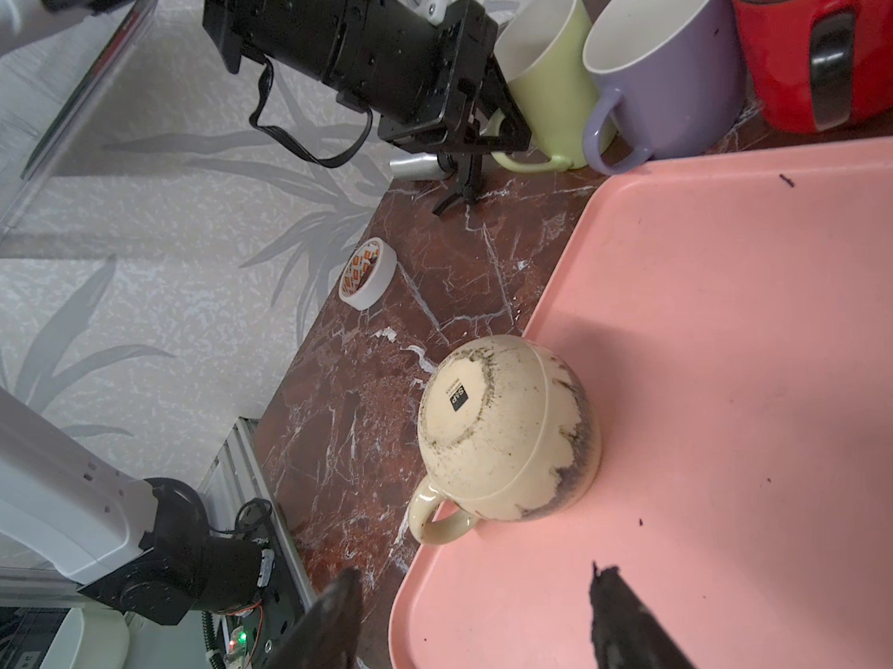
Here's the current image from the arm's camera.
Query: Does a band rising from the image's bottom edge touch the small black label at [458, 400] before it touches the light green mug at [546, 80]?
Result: yes
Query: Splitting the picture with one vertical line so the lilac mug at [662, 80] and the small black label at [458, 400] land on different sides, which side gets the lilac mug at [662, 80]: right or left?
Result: right
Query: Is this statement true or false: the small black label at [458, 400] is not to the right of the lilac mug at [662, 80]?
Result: true
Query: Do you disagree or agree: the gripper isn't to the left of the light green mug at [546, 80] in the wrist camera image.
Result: disagree
